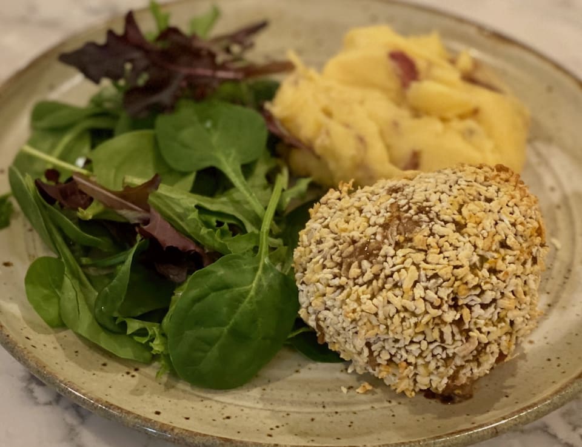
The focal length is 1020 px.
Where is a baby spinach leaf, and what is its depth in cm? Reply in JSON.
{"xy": [233, 315], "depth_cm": 31.0}
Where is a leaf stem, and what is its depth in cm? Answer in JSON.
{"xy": [269, 218], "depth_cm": 33.7}
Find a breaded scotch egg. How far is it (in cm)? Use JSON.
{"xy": [423, 274], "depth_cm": 28.8}
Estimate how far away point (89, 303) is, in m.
0.325
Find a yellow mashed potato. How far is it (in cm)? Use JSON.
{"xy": [396, 111], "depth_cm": 38.2}
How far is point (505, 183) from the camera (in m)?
0.311
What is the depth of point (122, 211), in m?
0.341
